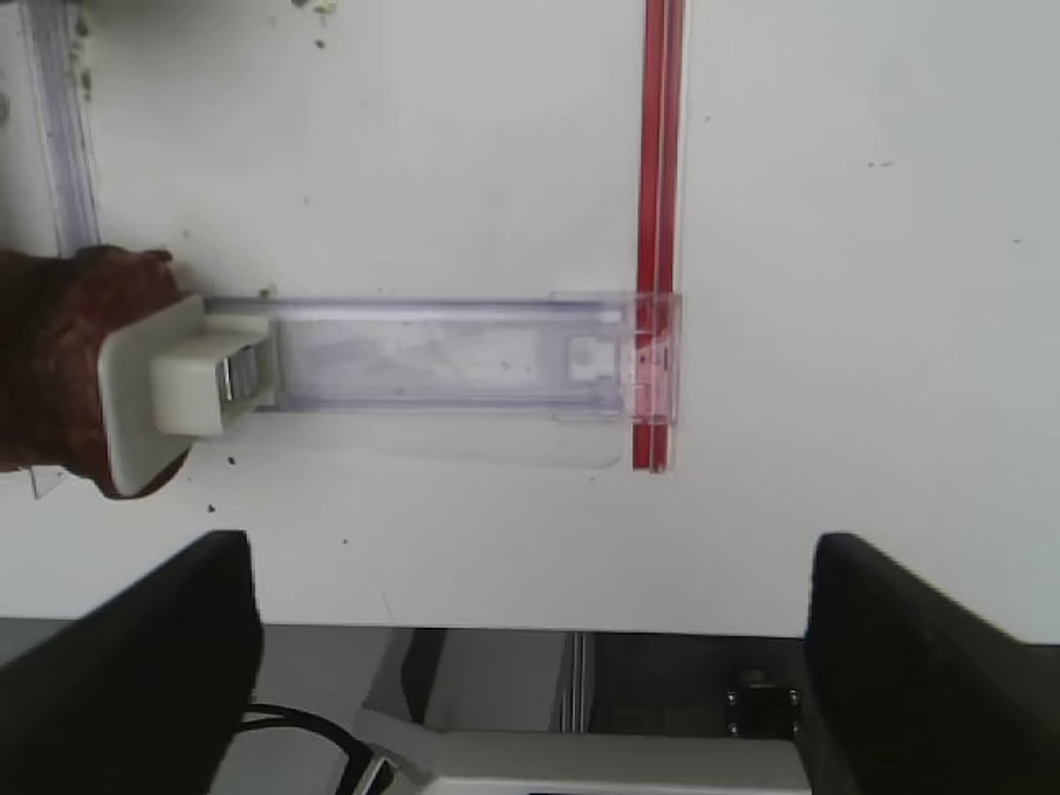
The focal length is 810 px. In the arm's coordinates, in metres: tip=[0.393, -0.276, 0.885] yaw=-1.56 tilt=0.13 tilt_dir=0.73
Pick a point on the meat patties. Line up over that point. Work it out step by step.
Meat patties: pixel (58, 365)
Going straight down, the gripper lands at: (568, 370)
Error right in the image: about -0.111 m
Error up in the image: about 0.015 m
Image right, in the arm's axes = (cos(yaw), sin(yaw)) = (cos(-1.56), sin(-1.56)) = (0.011, -1.000)
Image up, in the arm's axes = (-sin(yaw), cos(yaw)) = (1.000, 0.011)
Move = error right * image right + error up * image up = -0.111 * (0.011, -1.000) + 0.015 * (1.000, 0.011) = (0.014, 0.111) m
Target = tip + move = (0.393, -0.276) + (0.014, 0.111) = (0.407, -0.165) m
Distance to move = sqrt(0.014^2 + 0.111^2) = 0.112 m
Lined up before the move (within 0.02 m)? 0.112 >= 0.02, so no
